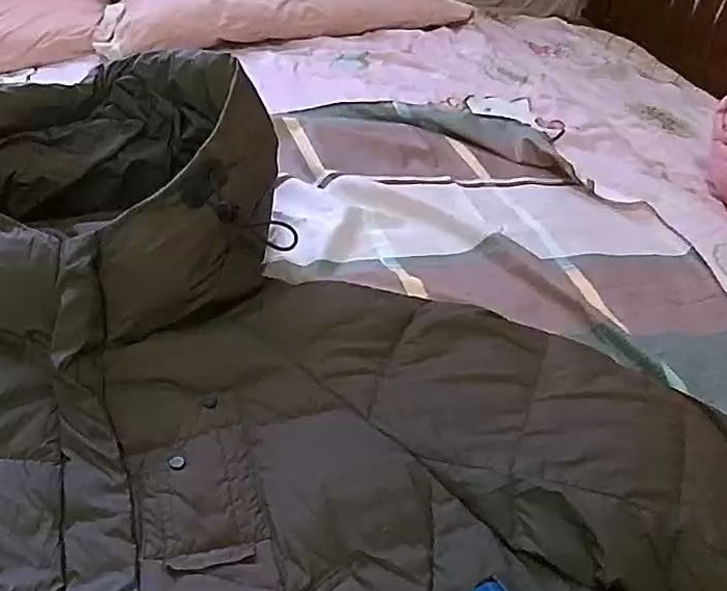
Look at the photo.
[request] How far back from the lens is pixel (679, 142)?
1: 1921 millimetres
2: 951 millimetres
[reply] 2
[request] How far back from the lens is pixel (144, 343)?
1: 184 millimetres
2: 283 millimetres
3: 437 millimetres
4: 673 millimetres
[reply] 3
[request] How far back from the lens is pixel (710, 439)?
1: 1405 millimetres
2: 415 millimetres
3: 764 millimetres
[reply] 2
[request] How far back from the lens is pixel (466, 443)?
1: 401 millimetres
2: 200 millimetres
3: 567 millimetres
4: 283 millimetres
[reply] 1
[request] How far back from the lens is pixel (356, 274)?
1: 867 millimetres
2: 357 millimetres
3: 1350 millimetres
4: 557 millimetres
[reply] 4
